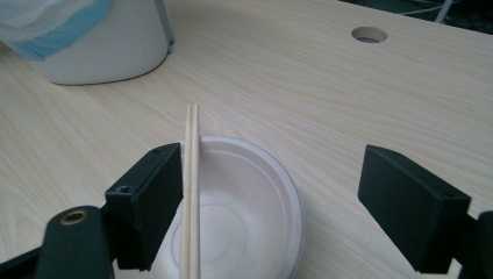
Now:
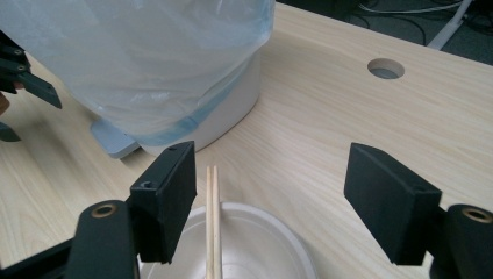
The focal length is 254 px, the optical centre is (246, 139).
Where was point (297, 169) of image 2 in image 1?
[281, 119]
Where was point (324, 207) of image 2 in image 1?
[309, 151]
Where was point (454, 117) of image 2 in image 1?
[435, 73]
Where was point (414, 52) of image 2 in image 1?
[396, 21]
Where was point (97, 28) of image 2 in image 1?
out of view
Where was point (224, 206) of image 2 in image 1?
[204, 138]
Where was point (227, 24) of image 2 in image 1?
out of view
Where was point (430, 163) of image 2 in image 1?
[414, 111]
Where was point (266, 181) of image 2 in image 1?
[250, 131]
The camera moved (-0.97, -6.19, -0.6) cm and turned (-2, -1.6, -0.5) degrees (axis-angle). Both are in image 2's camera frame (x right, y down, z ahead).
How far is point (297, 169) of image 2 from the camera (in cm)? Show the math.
Match in image 1: (281, 119)
Lens distortion: small
With the camera's turn undone = (281, 119) rotated by (2, 1.6, 0.5) degrees = (289, 110)
Parallax in y = 110 - 169 = -59 px
Pixels from centre = 110 - 139 = -29 px
Depth = (focal length * move down - pixels from centre * move ahead) / parallax = (254 * (-6.19) - (-29) * (-0.6)) / (-59) = (-1572.26 - 17.4) / (-59) = -1589.66 / (-59) = 26.9 cm
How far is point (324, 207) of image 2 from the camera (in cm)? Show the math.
Match in image 1: (309, 151)
Lens distortion: small
With the camera's turn undone = (309, 151) rotated by (2, 1.6, 0.5) degrees = (316, 143)
Parallax in y = 143 - 207 = -64 px
Pixels from centre = 143 - 139 = 4 px
Depth = (focal length * move down - pixels from centre * move ahead) / parallax = (254 * (-6.19) - 4 * (-0.6)) / (-64) = (-1572.26 - (-2.4)) / (-64) = -1569.86 / (-64) = 24.5 cm
